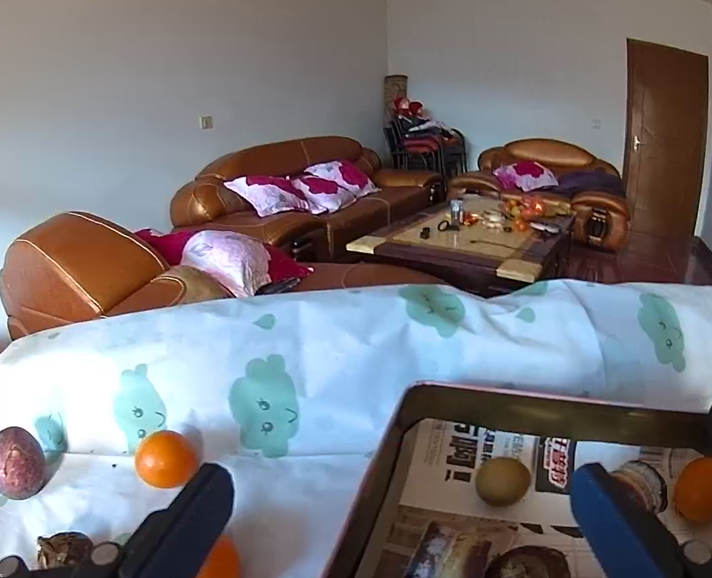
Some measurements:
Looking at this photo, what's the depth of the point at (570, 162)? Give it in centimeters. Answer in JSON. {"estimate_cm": 328.9}
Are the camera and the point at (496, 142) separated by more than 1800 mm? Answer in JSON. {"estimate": true}
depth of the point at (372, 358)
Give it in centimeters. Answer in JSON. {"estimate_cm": 24.0}
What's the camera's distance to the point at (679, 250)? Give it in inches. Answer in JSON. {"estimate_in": 120.5}
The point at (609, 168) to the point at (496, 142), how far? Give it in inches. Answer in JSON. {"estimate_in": 48.8}
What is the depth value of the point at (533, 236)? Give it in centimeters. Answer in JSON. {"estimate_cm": 172.6}
